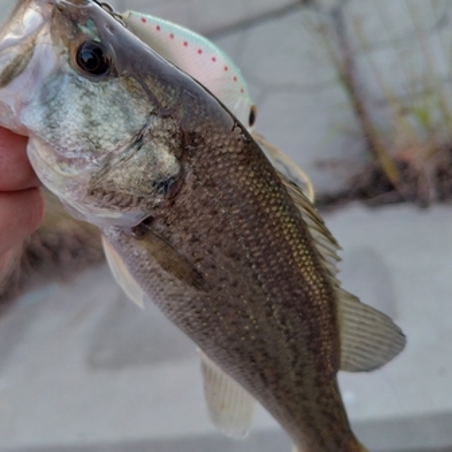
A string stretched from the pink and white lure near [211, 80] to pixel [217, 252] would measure 4.7 centimeters.
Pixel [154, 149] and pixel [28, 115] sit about 3.4 centimeters from each other.
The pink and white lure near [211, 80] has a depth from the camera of 21.1 centimeters.
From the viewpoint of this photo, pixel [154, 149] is 20.6 centimeters away.
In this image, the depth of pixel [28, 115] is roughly 19.7 centimeters.
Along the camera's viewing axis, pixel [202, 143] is 20.4 centimeters out.
